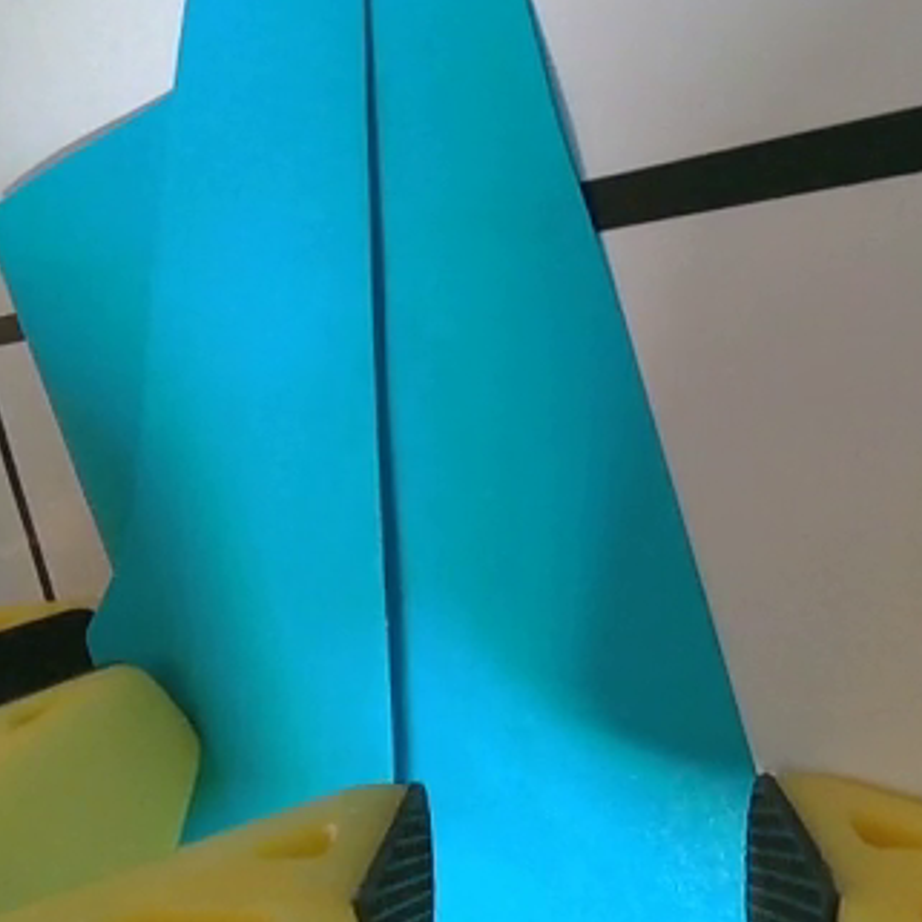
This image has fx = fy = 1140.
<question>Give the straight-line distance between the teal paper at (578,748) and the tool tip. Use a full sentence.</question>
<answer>The gap between the jaw tips and the teal paper at (578,748) is about 1.2 cm.</answer>
